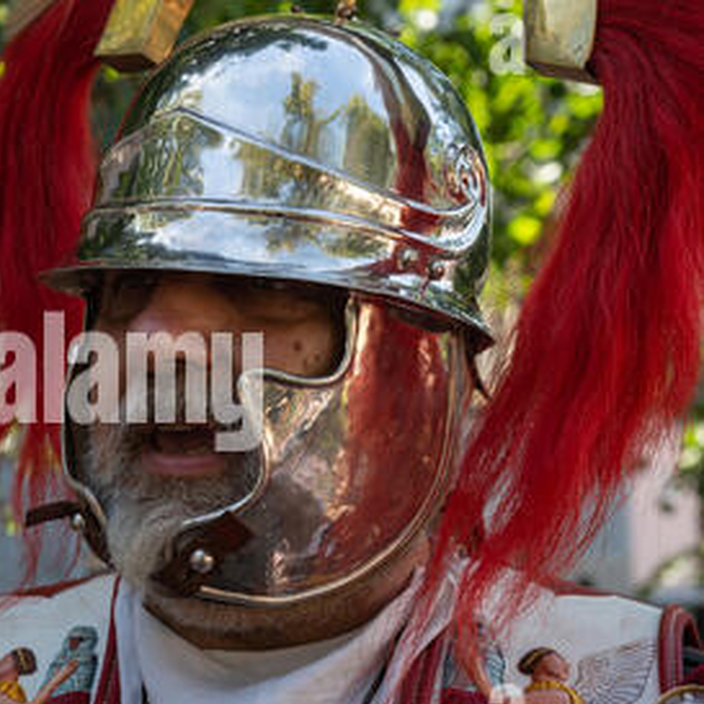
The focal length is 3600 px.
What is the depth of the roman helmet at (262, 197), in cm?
192.7
